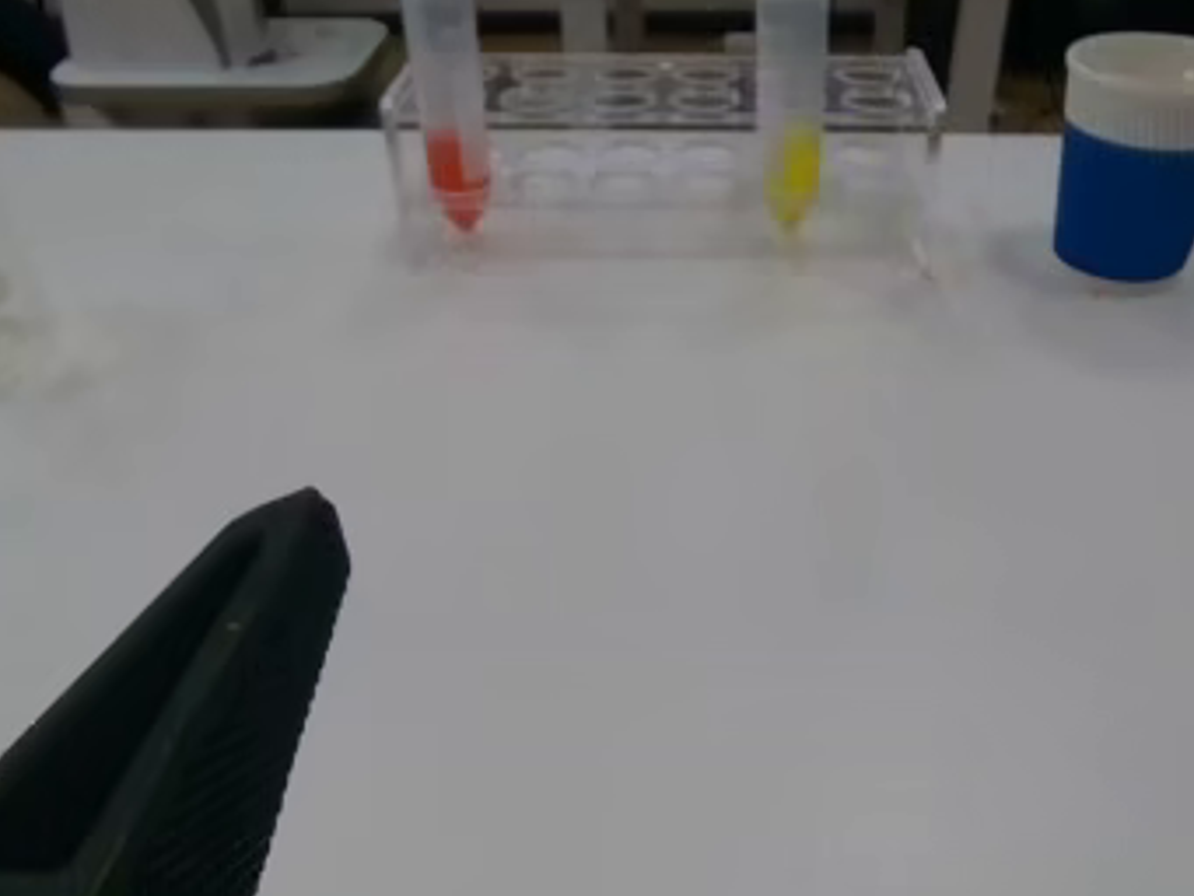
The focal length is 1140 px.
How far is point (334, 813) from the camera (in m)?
0.294
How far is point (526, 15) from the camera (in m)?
3.309
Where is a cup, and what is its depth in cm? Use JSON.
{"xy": [1164, 92], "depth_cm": 43.6}
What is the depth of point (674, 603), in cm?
35.3
